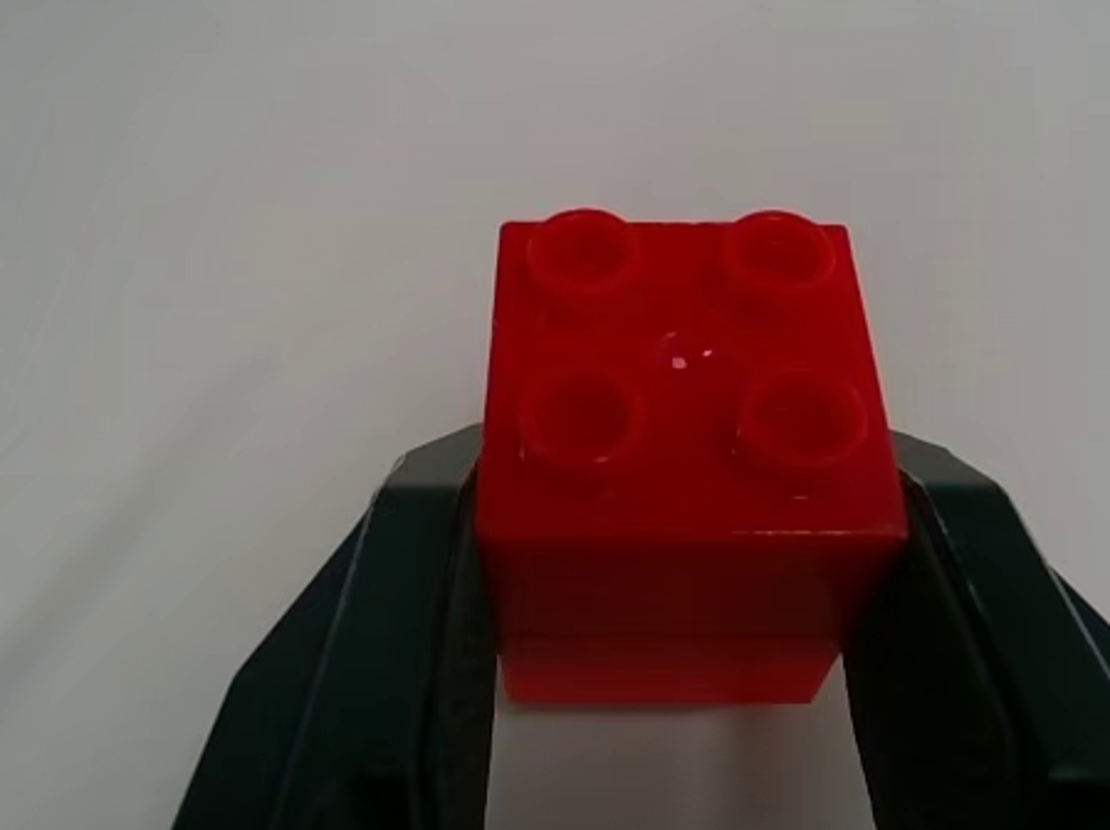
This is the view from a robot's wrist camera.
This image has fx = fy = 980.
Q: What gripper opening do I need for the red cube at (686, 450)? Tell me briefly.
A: In reality, the red cube at (686, 450) is 3.1 centimetres wide.
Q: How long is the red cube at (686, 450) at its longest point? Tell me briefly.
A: At full length, the red cube at (686, 450) measures close to 4.4 centimetres.
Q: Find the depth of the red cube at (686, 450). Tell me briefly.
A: The distance between the lens and the red cube at (686, 450) is 7.3 centimetres.
